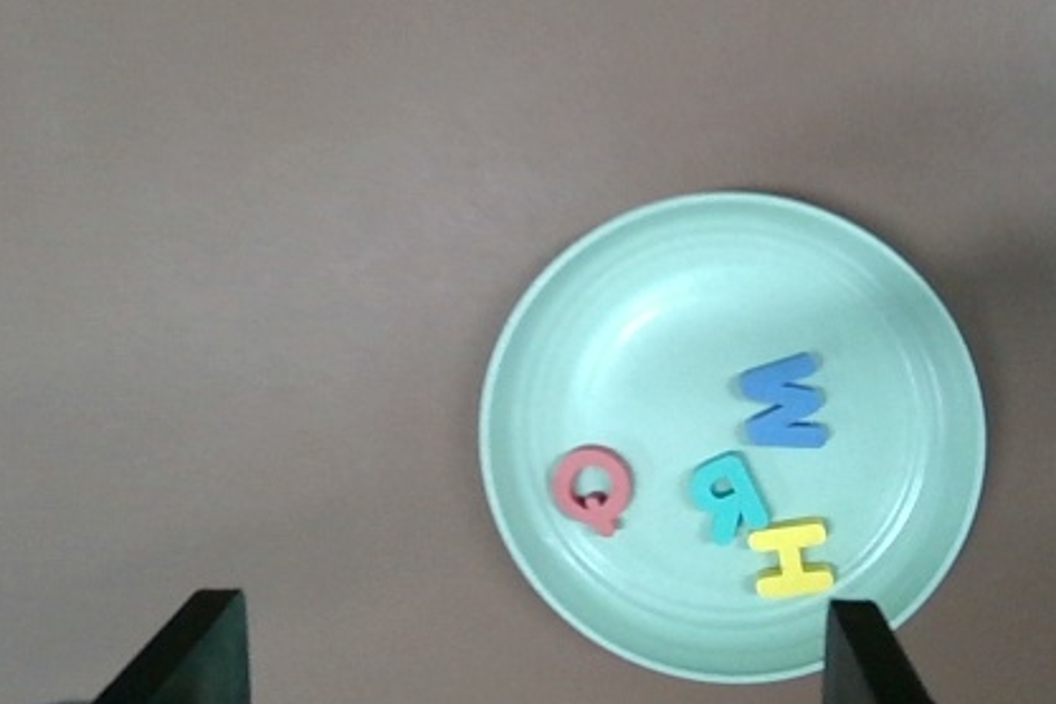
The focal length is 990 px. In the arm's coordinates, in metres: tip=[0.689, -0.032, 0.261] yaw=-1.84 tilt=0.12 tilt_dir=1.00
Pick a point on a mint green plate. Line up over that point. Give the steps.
Mint green plate: pixel (624, 353)
Going straight down, the gripper lands at: (647, 392)
Error right in the image ~ -0.010 m
Error up in the image ~ 0.017 m
Image right, in the arm's axes = (cos(yaw), sin(yaw)) = (cos(-1.84), sin(-1.84)) = (-0.266, -0.964)
Image up, in the arm's axes = (-sin(yaw), cos(yaw)) = (0.964, -0.266)
Move = error right * image right + error up * image up = -0.010 * (-0.266, -0.964) + 0.017 * (0.964, -0.266) = (0.019, 0.005) m
Target = tip + move = (0.689, -0.032) + (0.019, 0.005) = (0.708, -0.027) m
Length of the move = sqrt(0.019**2 + 0.005**2) = 0.01965 m
Lined up before the move (within 0.02 m)? 0.01965 < 0.02, so yes
